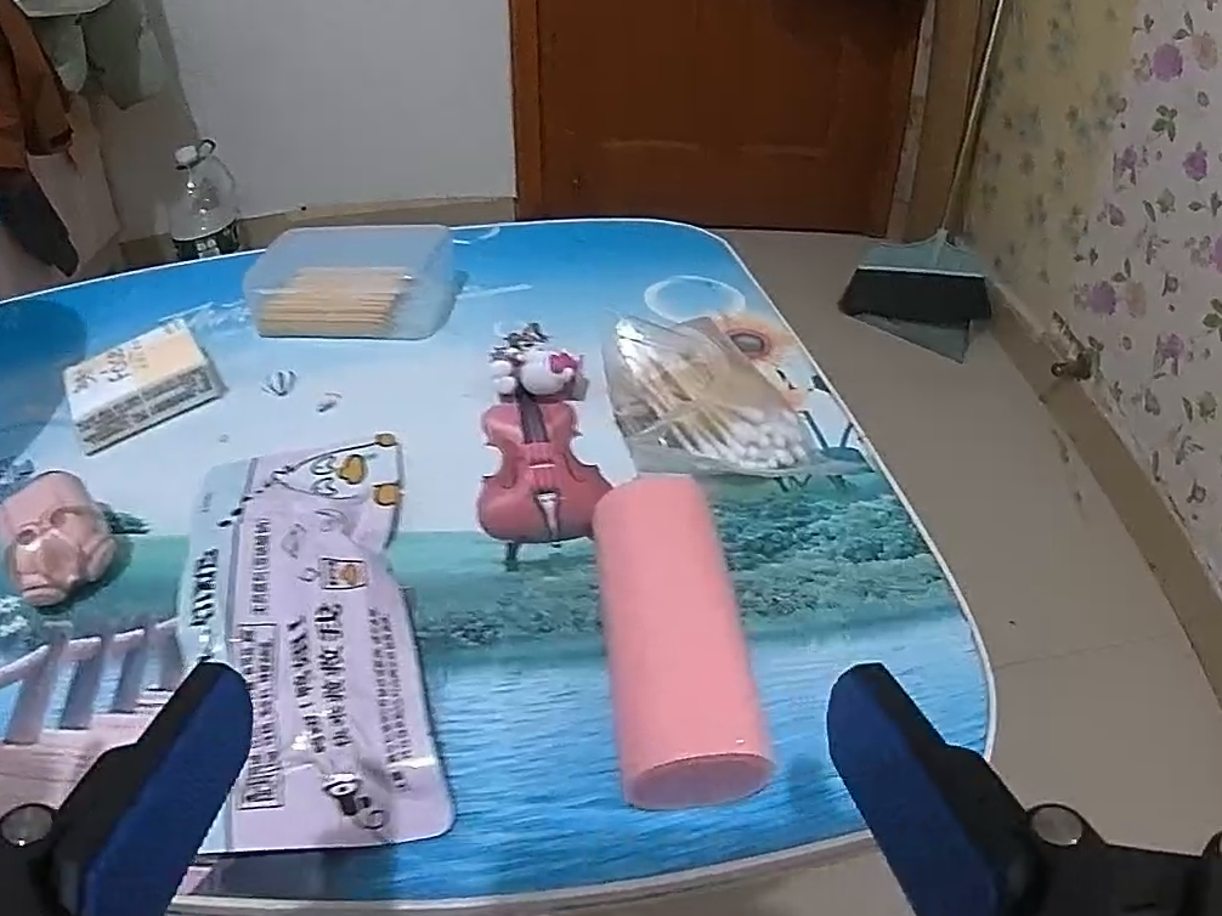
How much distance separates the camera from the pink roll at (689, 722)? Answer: The camera is 0.149 metres from the pink roll at (689, 722).
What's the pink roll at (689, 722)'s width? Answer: I'd estimate 0.033 metres.
